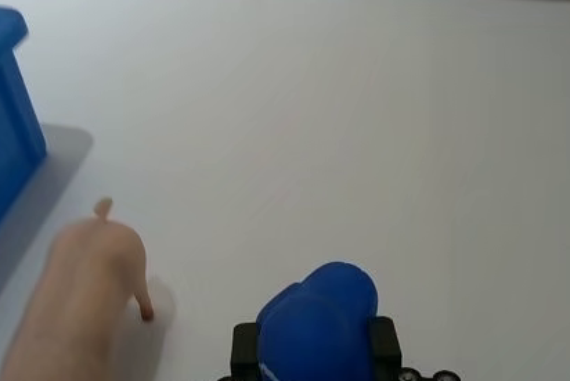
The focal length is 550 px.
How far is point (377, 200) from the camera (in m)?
0.258
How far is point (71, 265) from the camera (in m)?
0.167
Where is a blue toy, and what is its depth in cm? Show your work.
Position in the image: (317, 309)
Edge pixels: (258, 347), (368, 347)
Size in pixels = 368 - 258 = 110 px
Real size ≈ 3.3 cm
Distance from the camera = focal length * real size / size in pixels = 550 * 3.3 / 110 = 16.5 cm
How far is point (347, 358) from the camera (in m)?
0.158
